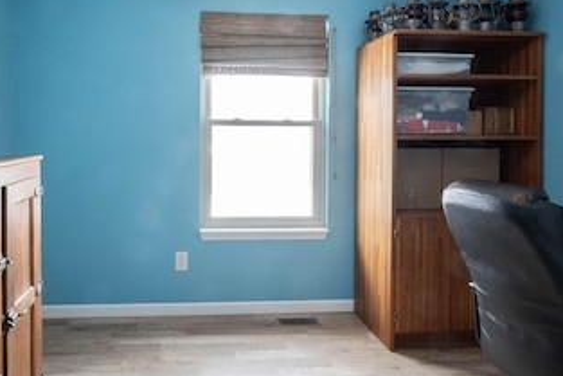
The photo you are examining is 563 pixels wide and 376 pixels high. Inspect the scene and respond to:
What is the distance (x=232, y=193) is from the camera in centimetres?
321

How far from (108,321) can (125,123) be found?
1309 mm

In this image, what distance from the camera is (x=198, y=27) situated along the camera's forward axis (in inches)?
115

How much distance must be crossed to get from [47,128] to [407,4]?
243 cm

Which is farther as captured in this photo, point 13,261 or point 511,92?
point 511,92

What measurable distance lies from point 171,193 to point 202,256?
18.8 inches

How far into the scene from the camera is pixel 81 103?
9.34 ft

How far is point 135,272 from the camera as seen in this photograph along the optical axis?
3.05 metres

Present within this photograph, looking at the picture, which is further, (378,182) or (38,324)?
(378,182)

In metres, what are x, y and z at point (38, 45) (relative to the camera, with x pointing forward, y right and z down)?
(2.73, -1.62, -0.94)

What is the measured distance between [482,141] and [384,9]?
3.51 ft

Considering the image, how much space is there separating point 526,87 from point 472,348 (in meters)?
1.61

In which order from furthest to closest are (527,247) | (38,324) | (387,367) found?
(387,367) → (38,324) → (527,247)

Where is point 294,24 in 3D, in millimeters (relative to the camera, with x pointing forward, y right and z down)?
(3030, 71, -1131)

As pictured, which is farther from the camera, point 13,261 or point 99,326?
point 99,326

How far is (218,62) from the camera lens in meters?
2.96

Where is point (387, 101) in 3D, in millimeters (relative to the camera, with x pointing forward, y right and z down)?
(2721, 599, -522)

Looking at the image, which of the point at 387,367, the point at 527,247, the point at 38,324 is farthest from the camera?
the point at 387,367

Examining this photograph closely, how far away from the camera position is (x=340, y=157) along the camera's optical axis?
128 inches

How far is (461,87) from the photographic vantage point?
118 inches

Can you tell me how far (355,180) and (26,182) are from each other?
2.25 meters

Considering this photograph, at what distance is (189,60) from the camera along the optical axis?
2.95 metres

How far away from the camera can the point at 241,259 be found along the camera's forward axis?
318 cm
